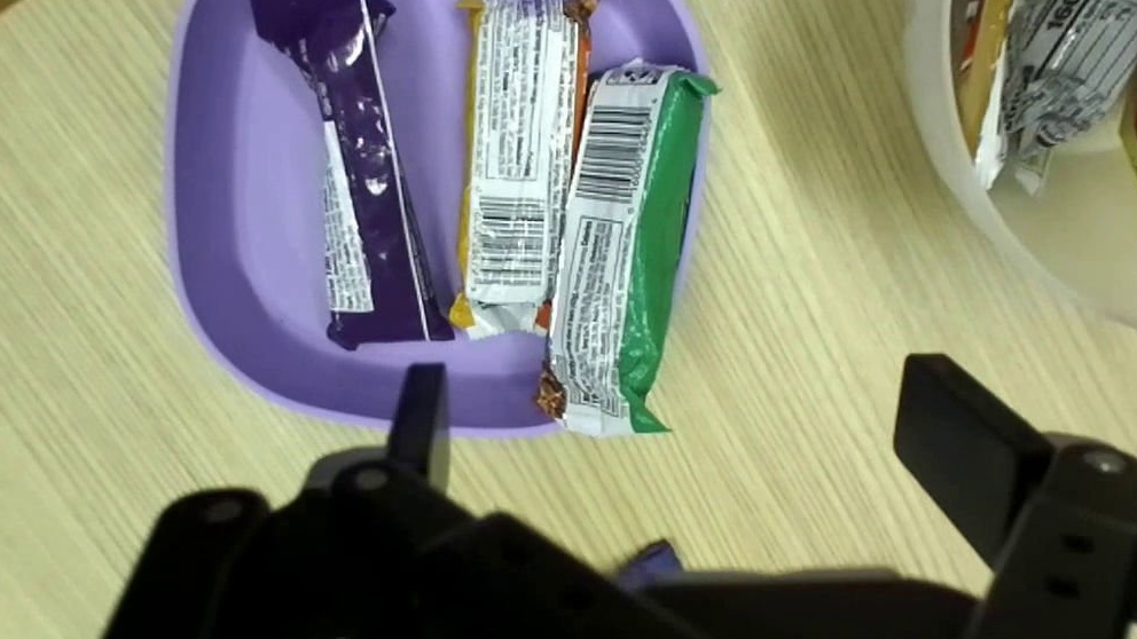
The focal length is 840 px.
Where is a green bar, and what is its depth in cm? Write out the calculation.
Position in the image: (618, 250)
Edges: (599, 435), (654, 63)
Span in pixels = sqrt((654 - 599)^2 + (435 - 63)^2) = 376 px
True span ≈ 13.0 cm
Distance from the camera = focal length * true span / span in pixels = 840 * 13.0 / 376 = 29.0 cm
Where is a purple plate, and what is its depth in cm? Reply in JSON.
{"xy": [256, 182], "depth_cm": 31.8}
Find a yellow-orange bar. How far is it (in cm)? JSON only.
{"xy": [515, 148], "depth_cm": 28.6}
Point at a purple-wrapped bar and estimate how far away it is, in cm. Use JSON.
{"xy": [365, 158], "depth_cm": 28.1}
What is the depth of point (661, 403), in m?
0.34
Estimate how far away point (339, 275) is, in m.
0.30
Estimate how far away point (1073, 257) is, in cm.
28.0
